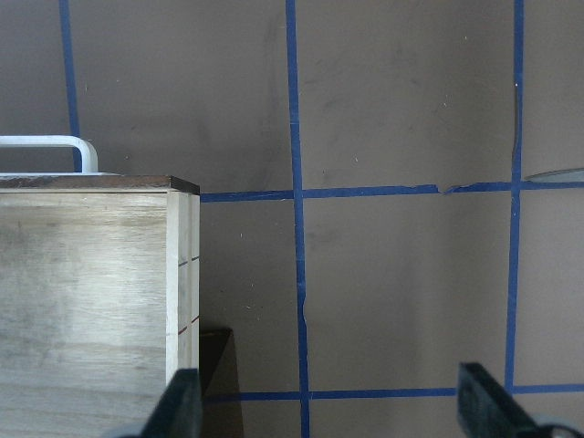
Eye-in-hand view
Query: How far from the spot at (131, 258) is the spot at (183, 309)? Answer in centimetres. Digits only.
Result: 7.2
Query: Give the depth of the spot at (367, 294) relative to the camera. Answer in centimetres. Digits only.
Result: 48.4
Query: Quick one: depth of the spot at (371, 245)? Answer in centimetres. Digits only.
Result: 47.6
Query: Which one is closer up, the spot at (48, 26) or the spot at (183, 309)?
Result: spot at (183, 309)
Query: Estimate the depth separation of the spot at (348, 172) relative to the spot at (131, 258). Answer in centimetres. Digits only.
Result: 9.8
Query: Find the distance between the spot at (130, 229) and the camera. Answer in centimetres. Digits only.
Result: 36.8
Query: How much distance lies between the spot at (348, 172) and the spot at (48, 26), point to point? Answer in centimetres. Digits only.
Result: 35.9
